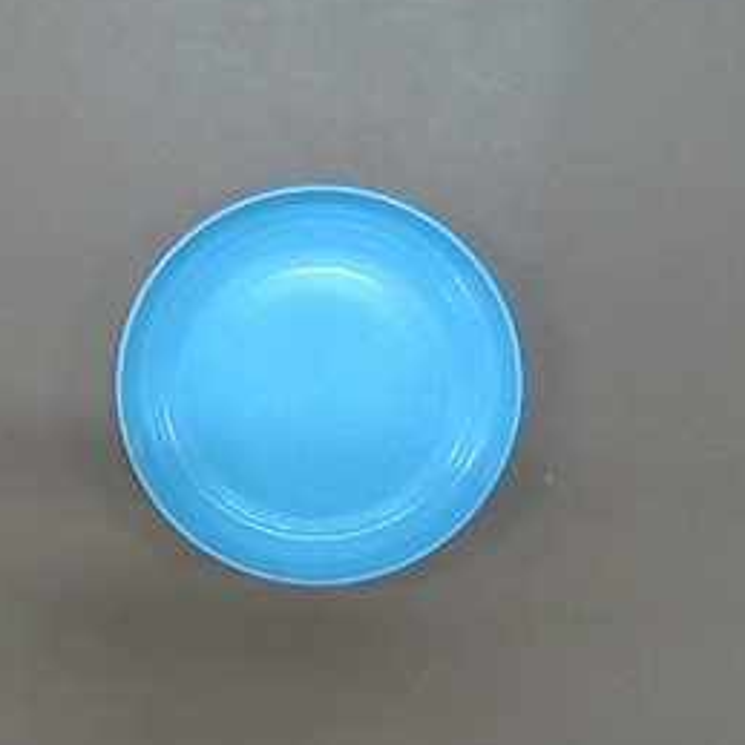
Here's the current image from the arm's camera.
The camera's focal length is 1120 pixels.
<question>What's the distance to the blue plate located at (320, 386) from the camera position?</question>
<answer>56 cm.</answer>
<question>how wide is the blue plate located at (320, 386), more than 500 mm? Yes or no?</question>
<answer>No</answer>
